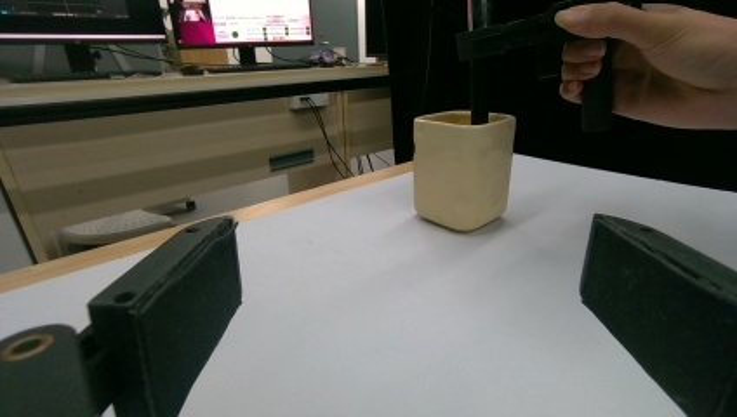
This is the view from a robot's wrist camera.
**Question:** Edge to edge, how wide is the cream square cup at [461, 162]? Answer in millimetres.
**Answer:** 96

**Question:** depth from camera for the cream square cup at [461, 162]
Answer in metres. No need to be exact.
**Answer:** 0.35

